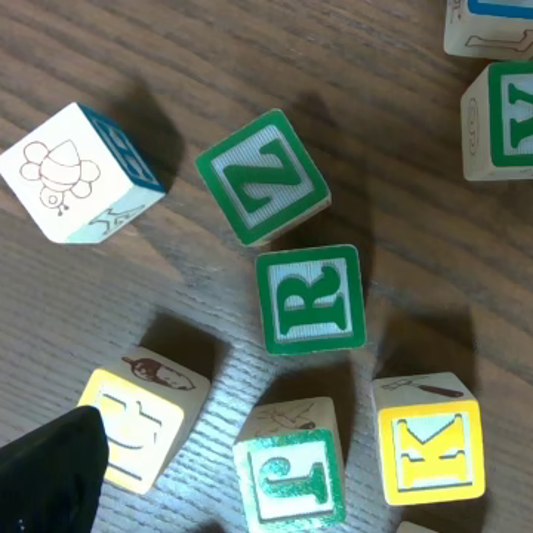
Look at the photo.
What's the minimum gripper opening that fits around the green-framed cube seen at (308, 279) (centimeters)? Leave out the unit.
2.9
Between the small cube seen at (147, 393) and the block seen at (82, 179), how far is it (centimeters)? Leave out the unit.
6.4
